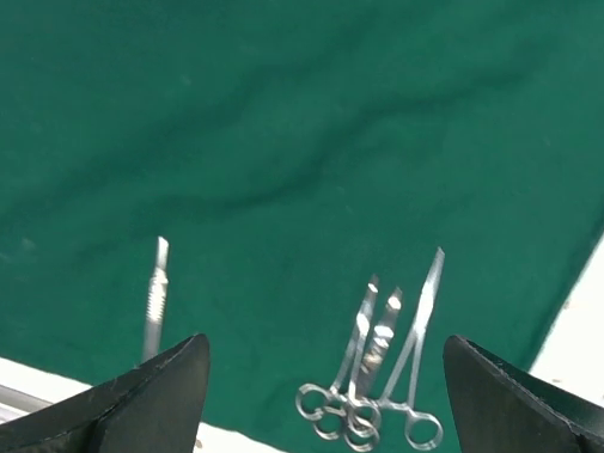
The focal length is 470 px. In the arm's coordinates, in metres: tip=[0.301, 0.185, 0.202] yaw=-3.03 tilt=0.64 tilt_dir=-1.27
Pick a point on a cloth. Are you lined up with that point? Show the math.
Cloth: at (309, 141)
Where the gripper would land if lowered straight down: (366, 248)
Gap right in the image ~ -0.038 m
Gap up in the image ~ 0.072 m
Image right, in the arm's axes = (cos(yaw), sin(yaw)) = (cos(-3.03), sin(-3.03)) = (-0.994, -0.111)
Image up, in the arm's axes = (-sin(yaw), cos(yaw)) = (0.111, -0.994)
Move = gap right * image right + gap up * image up = -0.038 * (-0.994, -0.111) + 0.072 * (0.111, -0.994) = (0.046, -0.067) m
New position = tip + move = (0.301, 0.185) + (0.046, -0.067) = (0.347, 0.118) m
Length of the move = sqrt(0.046**2 + (-0.067)**2) = 0.081 m
Lined up (within 0.02 m)? 0.081 >= 0.02, so no
